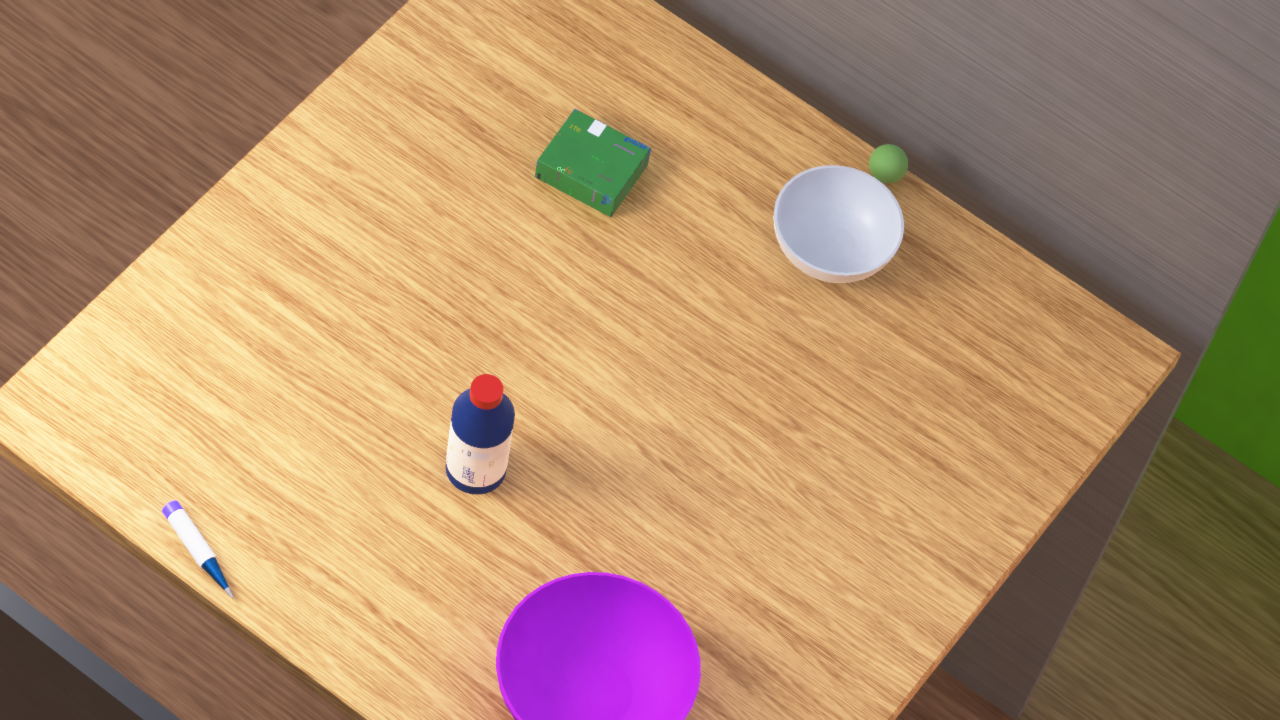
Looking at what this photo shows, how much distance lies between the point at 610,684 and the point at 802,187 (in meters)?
0.58

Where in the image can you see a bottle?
(480, 436)

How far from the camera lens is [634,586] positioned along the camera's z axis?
2920mm

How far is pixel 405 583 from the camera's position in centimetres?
295.9

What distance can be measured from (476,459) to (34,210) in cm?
146.9

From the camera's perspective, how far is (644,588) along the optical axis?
291.5cm

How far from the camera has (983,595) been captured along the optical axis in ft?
9.91

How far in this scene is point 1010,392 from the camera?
314.1 centimetres

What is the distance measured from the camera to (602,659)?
9.637 ft

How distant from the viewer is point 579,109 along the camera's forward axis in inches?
128.30

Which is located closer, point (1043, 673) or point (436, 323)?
point (436, 323)

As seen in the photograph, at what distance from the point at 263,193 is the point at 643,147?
1.252 ft

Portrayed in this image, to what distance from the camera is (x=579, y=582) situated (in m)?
2.92

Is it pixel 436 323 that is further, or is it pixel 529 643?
pixel 436 323

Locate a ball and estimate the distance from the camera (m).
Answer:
(888, 163), 3.223 m

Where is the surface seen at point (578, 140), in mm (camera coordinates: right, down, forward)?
(-62, -220, 3200)

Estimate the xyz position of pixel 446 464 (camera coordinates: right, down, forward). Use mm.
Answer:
(-183, 99, 3015)

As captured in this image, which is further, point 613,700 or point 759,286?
point 759,286

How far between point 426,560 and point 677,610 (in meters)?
0.25
